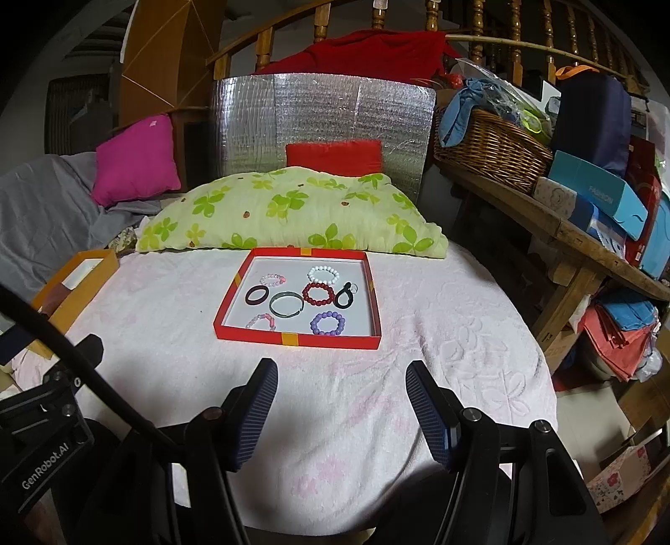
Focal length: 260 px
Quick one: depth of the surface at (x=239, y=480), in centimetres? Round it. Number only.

22

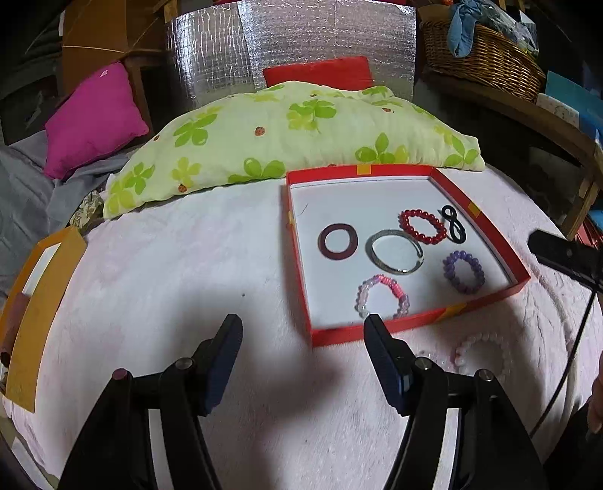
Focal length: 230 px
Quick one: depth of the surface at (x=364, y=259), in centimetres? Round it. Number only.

24

